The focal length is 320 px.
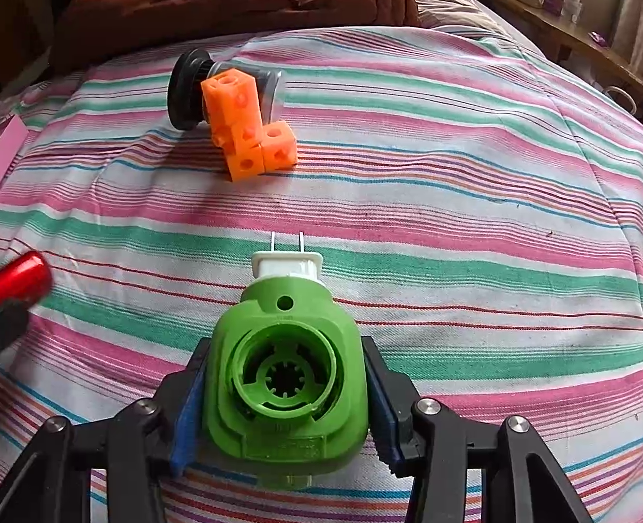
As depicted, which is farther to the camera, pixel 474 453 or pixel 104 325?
pixel 104 325

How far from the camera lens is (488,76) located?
0.250 meters

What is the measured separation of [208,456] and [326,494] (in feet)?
0.149

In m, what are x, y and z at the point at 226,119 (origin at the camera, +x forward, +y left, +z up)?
(0.136, 0.043, 0.067)

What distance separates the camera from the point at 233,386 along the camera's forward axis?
7.9cm

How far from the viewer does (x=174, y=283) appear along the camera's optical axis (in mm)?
135

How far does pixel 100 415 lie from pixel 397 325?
132mm

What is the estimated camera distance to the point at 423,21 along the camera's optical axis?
1.082ft

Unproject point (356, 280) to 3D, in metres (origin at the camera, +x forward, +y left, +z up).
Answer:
(0.139, -0.015, -0.008)

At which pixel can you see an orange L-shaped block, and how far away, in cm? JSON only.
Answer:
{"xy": [247, 127], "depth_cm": 14.6}

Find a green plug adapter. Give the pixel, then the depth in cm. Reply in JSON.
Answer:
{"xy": [286, 381], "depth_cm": 8.8}

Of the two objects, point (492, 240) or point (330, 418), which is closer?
point (330, 418)

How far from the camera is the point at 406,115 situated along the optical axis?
0.206 m

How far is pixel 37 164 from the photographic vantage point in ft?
0.597

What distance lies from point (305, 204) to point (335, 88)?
0.123 m

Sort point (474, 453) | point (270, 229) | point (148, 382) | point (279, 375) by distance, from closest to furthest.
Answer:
point (474, 453), point (279, 375), point (148, 382), point (270, 229)

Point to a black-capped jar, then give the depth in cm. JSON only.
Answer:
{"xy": [187, 88], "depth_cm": 15.7}

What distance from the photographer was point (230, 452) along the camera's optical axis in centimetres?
7.3

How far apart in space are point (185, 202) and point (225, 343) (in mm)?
103

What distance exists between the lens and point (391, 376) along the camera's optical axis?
9.3cm
